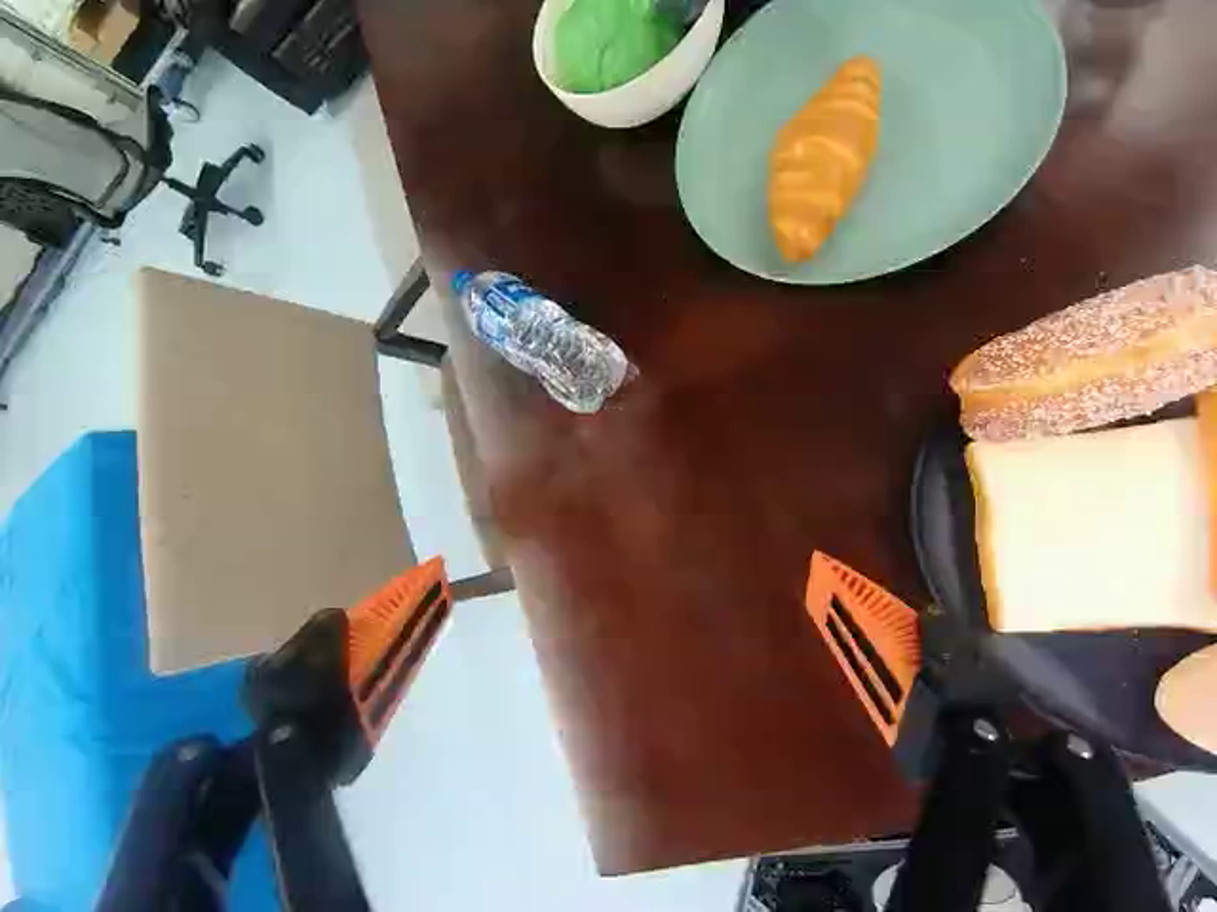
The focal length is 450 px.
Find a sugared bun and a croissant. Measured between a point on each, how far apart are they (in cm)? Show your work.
Sugared bun: at (1109, 360), depth ≈ 20.7 cm
Croissant: at (826, 143), depth ≈ 29.6 cm
Difference across the image ≈ 19.1 cm
Depth difference = 29.6 − 20.7 = 8.9 cm
Straight-line distance = √(difference across the image² + depth difference²) = √(19.1² + 8.9²) = 21.1 cm
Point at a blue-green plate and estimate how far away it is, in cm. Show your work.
Location: (974, 67)
Opposite edges: (679, 142), (1052, 142)
Apparent span = 1052 − 679 = 373 px
True span ≈ 25.0 cm
Depth = focal length × true span / apparent span = 450 × 25.0 / 373 = 30.2 cm
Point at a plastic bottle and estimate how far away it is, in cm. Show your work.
Location: (577, 361)
Opposite edges: (512, 362), (558, 305)
Apparent span = √((558 − 512)² + (362 − 305)²) = 73 px
True span ≈ 6.0 cm
Depth = focal length × true span / apparent span = 450 × 6.0 / 73 = 37.0 cm
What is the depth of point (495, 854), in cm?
120.5
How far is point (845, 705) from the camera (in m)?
0.292
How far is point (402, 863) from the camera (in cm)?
134.2
